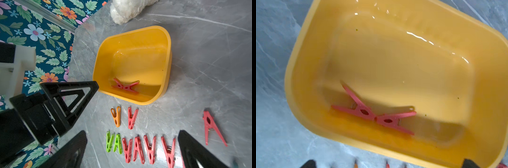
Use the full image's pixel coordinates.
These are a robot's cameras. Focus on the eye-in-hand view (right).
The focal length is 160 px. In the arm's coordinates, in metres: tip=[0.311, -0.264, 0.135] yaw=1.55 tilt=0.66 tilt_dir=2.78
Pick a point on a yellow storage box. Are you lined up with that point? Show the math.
Yellow storage box: pixel (300, 73)
Where the gripper would land, going straight down: (377, 144)
Gap right in the picture ~ -0.076 m
Gap up in the picture ~ 0.063 m
Picture right, in the arm's axes = (cos(yaw), sin(yaw)) = (cos(1.55), sin(1.55)) = (0.021, 1.000)
Picture up, in the arm's axes = (-sin(yaw), cos(yaw)) = (-1.000, 0.021)
Move = gap right * picture right + gap up * picture up = -0.076 * (0.021, 1.000) + 0.063 * (-1.000, 0.021) = (-0.065, -0.075) m
New position = tip + move = (0.311, -0.264) + (-0.065, -0.075) = (0.246, -0.339) m
Distance to move = sqrt((-0.065)**2 + (-0.075)**2) = 0.099 m
Lined up (within 0.02 m)? 0.099 >= 0.02, so no
